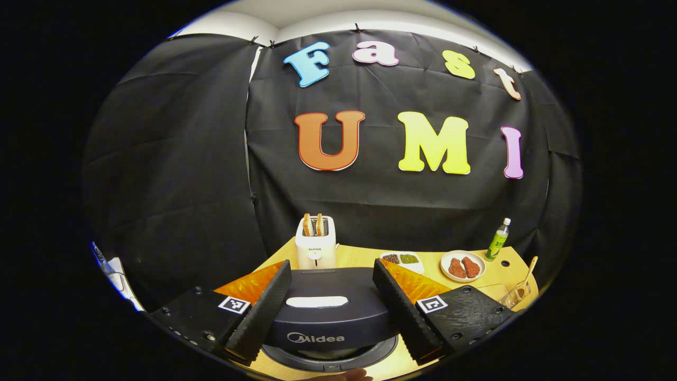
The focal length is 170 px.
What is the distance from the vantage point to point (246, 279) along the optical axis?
99 millimetres

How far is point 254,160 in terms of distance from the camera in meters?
0.808

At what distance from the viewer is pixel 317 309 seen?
98 millimetres

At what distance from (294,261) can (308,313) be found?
1.863 ft

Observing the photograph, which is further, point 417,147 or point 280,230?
point 280,230

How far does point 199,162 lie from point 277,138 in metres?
0.418

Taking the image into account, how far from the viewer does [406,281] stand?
0.320 ft

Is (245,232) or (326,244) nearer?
(326,244)

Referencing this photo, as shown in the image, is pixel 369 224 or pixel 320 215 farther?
pixel 369 224

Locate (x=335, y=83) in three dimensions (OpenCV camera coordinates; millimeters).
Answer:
(-11, -611, 665)

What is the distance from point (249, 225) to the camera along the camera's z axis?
33.07 inches

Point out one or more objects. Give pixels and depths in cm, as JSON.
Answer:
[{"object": "rice cooker lid", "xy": [330, 312], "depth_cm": 9.4}]

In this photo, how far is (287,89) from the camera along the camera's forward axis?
711 mm

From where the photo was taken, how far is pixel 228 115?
25.06 inches

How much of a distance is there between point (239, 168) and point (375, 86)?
32.29 inches

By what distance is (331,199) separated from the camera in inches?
31.34

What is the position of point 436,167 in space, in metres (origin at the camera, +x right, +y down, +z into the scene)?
(0.451, -0.132, 0.669)

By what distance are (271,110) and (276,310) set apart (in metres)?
0.924
